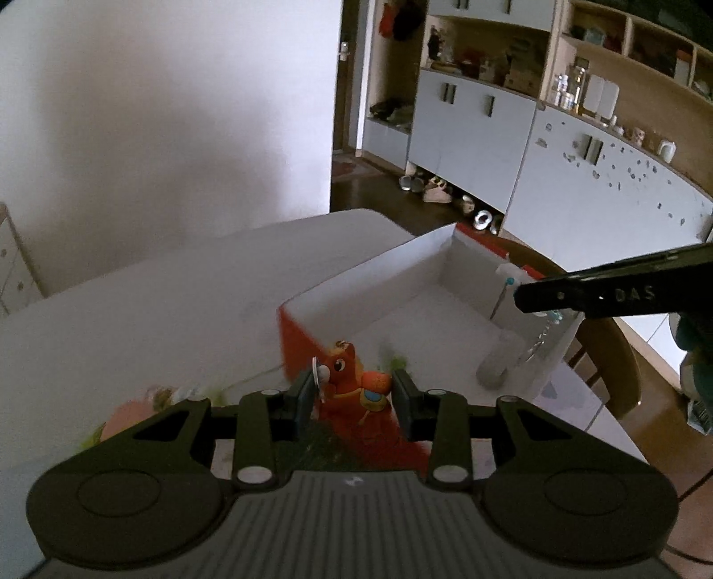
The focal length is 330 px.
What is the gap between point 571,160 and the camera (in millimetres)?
1448

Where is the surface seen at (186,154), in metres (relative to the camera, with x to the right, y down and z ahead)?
(-0.567, -0.491, 0.966)

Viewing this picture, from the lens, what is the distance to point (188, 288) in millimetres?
457

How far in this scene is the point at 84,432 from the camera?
0.884 ft

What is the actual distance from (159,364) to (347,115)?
3057 millimetres

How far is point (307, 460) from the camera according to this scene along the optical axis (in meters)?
0.297

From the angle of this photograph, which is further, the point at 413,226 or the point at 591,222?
the point at 413,226

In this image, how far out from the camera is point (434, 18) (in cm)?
175.3

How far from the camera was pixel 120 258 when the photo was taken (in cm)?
103.3

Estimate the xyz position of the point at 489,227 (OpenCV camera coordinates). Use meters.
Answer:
(0.942, -0.489, 2.144)

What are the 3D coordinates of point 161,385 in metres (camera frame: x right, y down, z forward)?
(-0.223, 0.102, 0.337)

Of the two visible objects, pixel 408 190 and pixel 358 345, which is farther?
pixel 408 190

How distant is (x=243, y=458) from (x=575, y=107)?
225.5 centimetres

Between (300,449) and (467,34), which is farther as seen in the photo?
(467,34)

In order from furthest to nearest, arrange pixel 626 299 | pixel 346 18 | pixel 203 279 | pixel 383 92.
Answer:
pixel 383 92 > pixel 346 18 > pixel 203 279 > pixel 626 299

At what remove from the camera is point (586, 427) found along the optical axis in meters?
0.327

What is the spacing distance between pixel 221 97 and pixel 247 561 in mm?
1195

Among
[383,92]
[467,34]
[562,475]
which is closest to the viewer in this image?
[562,475]

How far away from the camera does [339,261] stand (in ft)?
1.753

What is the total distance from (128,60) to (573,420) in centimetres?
132.6

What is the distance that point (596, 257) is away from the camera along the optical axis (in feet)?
5.035

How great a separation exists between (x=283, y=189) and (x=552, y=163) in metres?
1.485

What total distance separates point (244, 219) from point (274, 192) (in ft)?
0.533
